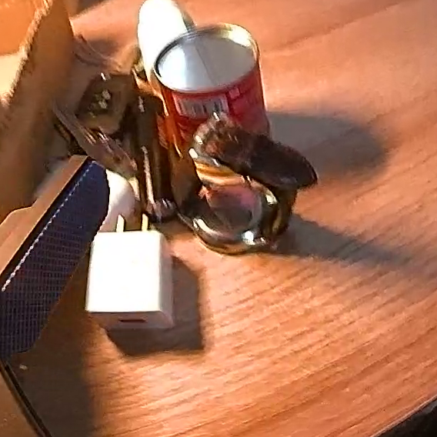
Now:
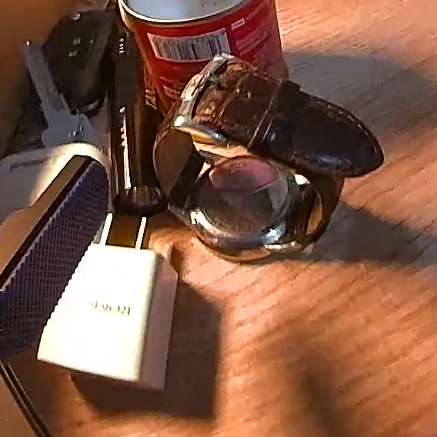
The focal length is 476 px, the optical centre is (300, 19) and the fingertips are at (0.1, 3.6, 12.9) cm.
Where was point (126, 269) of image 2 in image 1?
[139, 247]
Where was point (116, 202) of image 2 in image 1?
[141, 212]
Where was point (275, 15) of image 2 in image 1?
[260, 86]
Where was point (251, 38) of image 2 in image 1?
[243, 103]
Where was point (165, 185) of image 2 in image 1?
[177, 199]
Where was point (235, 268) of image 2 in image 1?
[224, 257]
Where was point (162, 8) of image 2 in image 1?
[182, 79]
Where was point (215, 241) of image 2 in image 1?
[210, 239]
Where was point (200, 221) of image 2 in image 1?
[200, 224]
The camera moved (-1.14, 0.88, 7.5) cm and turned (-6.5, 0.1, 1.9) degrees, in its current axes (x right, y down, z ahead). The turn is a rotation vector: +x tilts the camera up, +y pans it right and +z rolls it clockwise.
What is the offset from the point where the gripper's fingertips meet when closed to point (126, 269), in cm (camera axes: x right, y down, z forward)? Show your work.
In image 1: (139, 247)
Lens distortion: large, but it has little effect on this depth
With the camera's turn undone = (139, 247) rotated by (6.5, -0.1, -1.9) degrees = (152, 189)
Shift in y = 189 - 269 = -80 px
Pixels from centre = 189 - 19 = 170 px
Depth = (focal length · move down - pixels from centre · move ahead) / shift = (476 · 0.88 - 170 · 7.5) / (-80) = (418.88 - 1275) / (-80) = -856.12 / (-80) = 10.7 cm
Right of the camera ≈ -4.6 cm
Down from the camera ≈ 6.6 cm
Offset = (right, down, depth) - fingertips = (-4.6, 6.6, 10.7) - (0.1, 3.6, 12.9) = (-4.7, 3.0, -2.2) cm
Between the fingers? no
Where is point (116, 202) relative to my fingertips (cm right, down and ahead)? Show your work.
In image 1: (141, 212)
Lens distortion: too large to triangulate
Depth by eye ≈ 14.9 cm
Right of the camera ≈ -6.4 cm
Down from the camera ≈ 6.4 cm
Offset = (right, down, depth) - fingertips = (-6.4, 6.4, 14.9) - (0.1, 3.6, 12.9) = (-6.5, 2.8, 2.0) cm
Between the fingers? no
